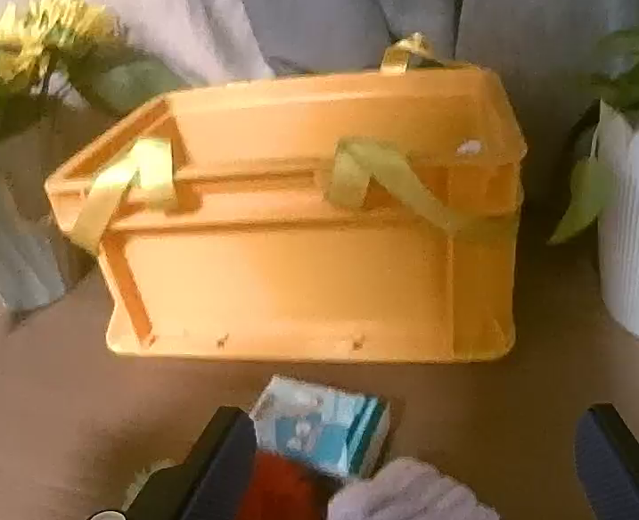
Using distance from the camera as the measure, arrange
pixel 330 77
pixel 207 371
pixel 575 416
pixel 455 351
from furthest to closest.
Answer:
pixel 330 77, pixel 207 371, pixel 455 351, pixel 575 416

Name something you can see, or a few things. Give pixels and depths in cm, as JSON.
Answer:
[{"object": "grey ribbed vase", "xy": [5, 222], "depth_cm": 40.5}, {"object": "orange crate", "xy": [308, 258], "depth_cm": 31.6}, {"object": "small blue-and-white printed pack", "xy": [322, 427], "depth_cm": 27.7}]

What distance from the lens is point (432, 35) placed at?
41.2 centimetres

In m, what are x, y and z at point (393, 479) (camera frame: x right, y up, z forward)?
(0.030, -0.095, 0.225)

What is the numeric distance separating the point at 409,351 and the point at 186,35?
1.093ft

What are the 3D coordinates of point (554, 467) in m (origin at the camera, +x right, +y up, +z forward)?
(0.121, -0.111, 0.258)

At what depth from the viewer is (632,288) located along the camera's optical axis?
1.024 feet

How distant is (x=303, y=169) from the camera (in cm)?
27.7

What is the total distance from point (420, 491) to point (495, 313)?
143 millimetres

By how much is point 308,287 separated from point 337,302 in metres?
0.020

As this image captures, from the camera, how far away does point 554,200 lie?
44.5 cm

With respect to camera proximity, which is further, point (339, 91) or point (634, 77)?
point (339, 91)

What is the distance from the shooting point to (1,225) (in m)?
0.406

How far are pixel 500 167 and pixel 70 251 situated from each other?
393 millimetres

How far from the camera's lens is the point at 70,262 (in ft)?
1.573

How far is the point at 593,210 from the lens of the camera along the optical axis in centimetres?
26.6

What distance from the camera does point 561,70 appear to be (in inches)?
14.31

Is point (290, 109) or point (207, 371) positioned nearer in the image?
point (207, 371)
